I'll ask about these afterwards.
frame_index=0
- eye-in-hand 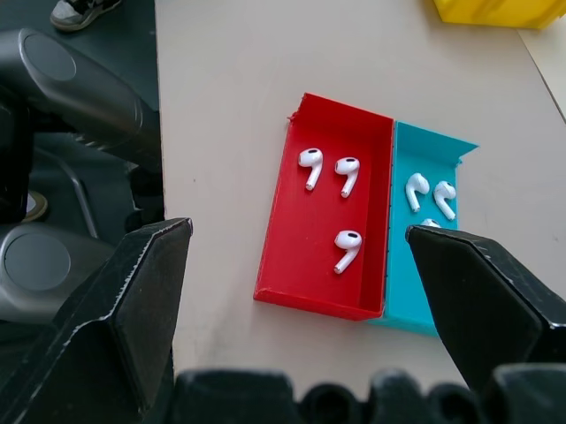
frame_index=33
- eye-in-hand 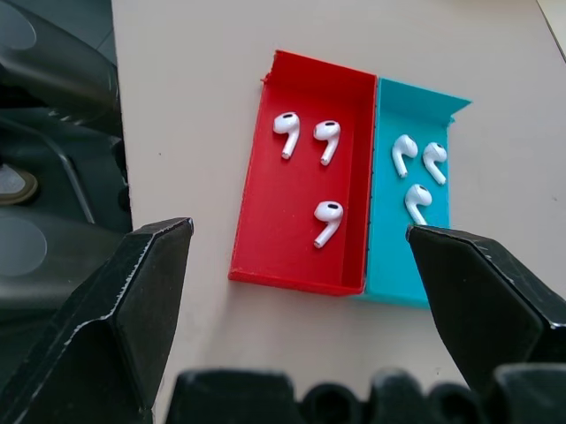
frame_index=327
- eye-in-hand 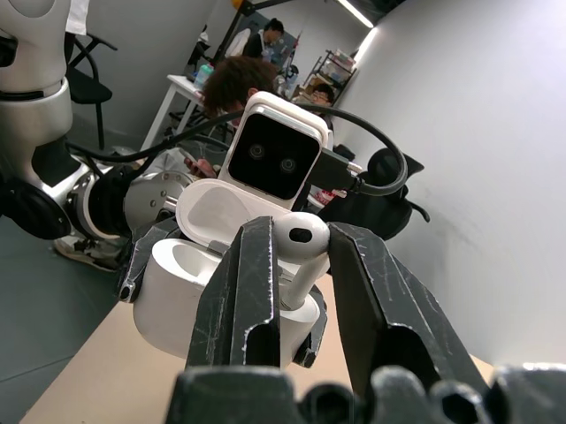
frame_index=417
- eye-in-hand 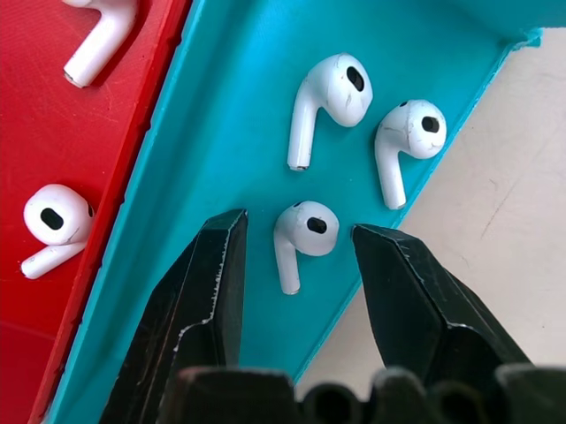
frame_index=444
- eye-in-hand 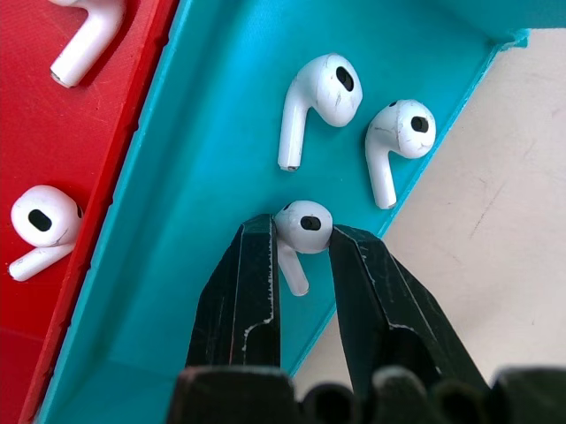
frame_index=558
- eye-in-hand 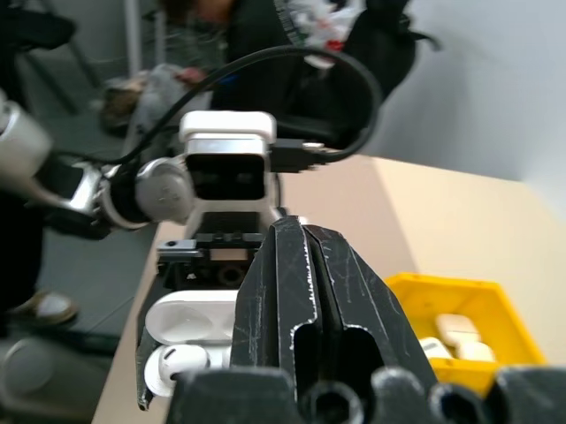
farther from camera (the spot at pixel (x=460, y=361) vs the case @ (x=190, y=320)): The spot at pixel (x=460, y=361)
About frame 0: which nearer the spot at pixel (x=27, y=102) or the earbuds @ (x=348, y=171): The earbuds @ (x=348, y=171)
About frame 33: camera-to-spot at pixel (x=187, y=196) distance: 220 mm
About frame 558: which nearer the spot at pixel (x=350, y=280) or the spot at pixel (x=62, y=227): The spot at pixel (x=350, y=280)
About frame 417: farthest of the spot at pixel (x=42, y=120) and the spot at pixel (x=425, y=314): The spot at pixel (x=42, y=120)
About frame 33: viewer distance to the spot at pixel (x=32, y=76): 367 mm
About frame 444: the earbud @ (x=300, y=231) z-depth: 93 mm
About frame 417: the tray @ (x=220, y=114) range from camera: 95 mm
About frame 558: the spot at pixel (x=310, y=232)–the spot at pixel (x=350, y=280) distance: 18 mm
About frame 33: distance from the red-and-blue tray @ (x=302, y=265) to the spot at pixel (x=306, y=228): 25 mm
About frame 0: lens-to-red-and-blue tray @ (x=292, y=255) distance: 239 mm
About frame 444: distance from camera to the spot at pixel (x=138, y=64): 72 mm
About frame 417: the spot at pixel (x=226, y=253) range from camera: 79 mm
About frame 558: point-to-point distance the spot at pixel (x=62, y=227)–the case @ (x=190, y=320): 263 mm
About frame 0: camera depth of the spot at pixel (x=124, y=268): 66 mm
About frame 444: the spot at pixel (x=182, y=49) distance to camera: 72 mm
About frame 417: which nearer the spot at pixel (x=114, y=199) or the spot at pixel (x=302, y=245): The spot at pixel (x=114, y=199)
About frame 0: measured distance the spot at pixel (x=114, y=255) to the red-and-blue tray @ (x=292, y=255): 176 mm
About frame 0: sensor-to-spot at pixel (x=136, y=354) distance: 62 mm
